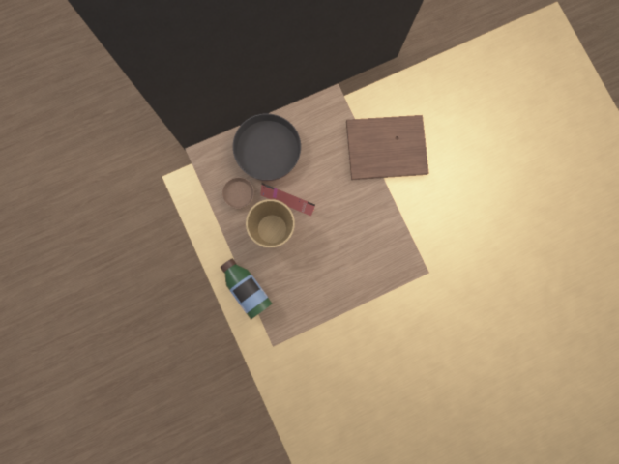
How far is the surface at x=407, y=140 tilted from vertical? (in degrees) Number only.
90
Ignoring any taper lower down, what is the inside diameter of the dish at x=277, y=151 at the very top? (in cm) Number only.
13.2
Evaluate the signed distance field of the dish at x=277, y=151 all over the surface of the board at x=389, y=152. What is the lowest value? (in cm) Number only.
9.8
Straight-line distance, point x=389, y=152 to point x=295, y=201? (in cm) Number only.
22.0
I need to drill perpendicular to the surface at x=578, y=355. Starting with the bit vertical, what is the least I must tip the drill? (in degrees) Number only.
0
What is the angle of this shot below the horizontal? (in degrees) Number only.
83
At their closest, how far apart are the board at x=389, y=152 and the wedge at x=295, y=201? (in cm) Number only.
9.7
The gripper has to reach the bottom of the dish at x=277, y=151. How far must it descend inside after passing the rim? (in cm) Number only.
2.5
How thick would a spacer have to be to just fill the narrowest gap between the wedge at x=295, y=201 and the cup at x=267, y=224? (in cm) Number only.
2.3
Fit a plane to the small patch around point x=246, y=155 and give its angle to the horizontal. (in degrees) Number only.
0
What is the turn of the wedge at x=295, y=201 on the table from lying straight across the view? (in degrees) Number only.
22
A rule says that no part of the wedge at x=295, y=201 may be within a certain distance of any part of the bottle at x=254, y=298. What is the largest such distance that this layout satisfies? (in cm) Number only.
14.0
